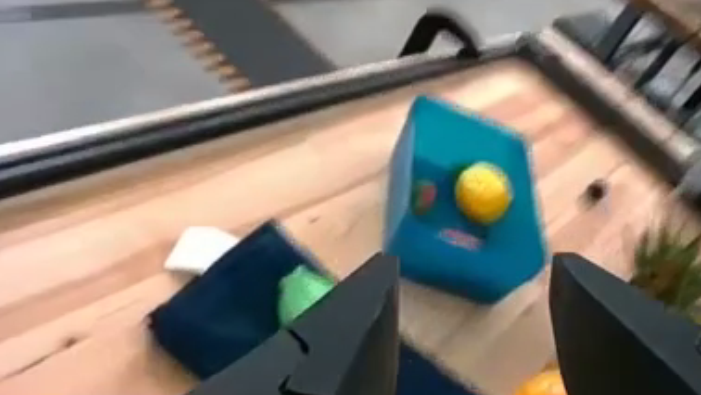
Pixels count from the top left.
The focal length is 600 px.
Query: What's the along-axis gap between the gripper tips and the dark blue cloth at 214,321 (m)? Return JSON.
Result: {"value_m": 0.23}
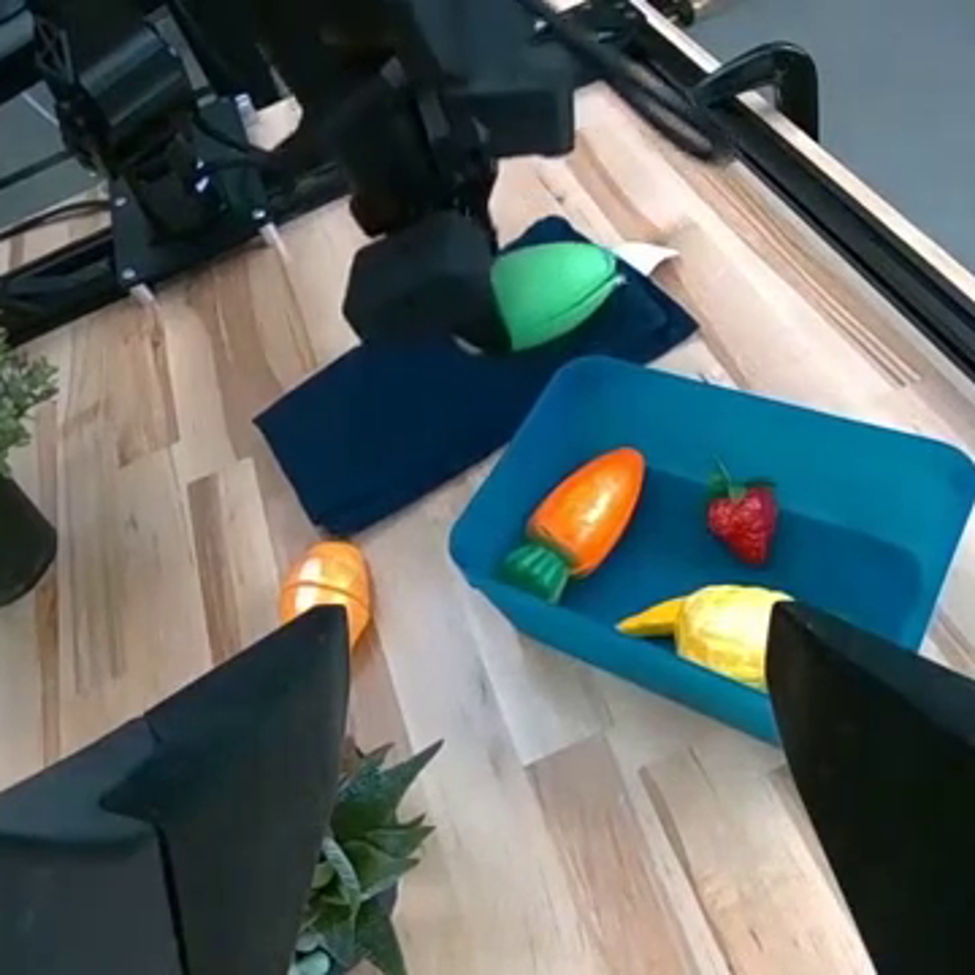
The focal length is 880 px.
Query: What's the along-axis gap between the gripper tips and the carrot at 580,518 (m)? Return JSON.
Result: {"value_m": 0.28}
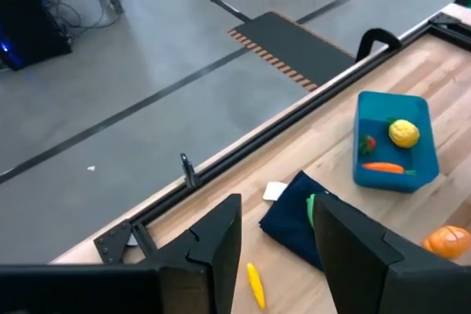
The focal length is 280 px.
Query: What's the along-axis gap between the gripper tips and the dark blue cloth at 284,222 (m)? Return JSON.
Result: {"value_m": 0.30}
